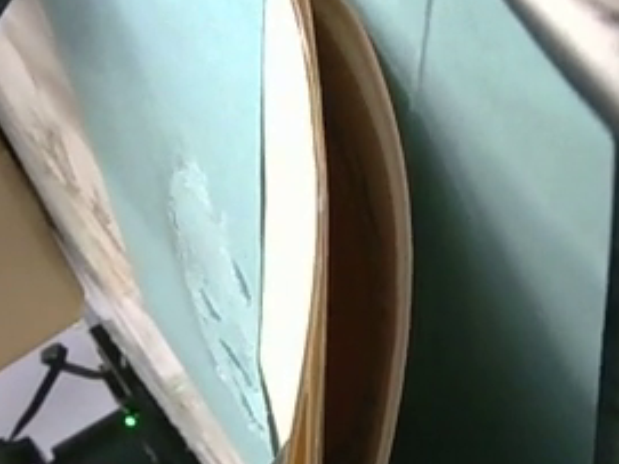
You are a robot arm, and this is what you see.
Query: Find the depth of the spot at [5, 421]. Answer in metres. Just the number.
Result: 0.563
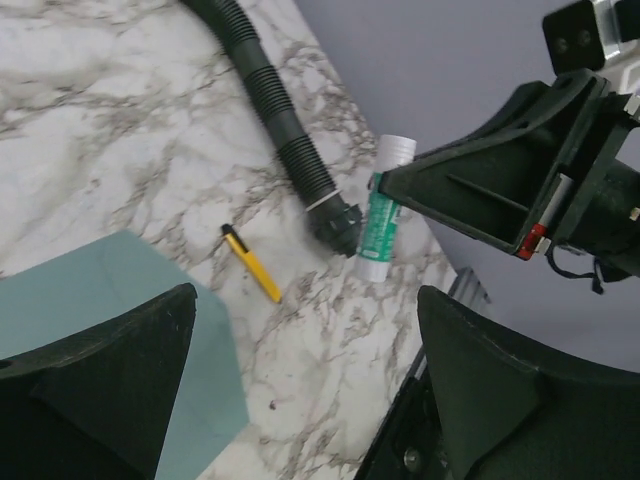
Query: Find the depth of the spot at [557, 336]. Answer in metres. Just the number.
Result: 0.755
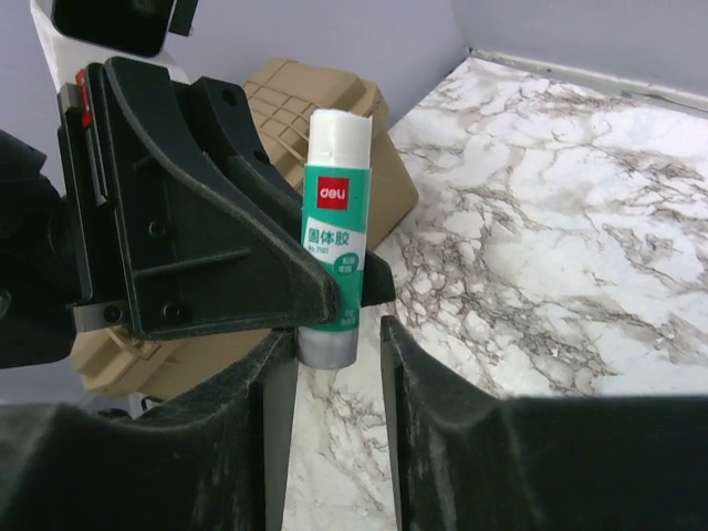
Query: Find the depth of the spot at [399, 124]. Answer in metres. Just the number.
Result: 0.740
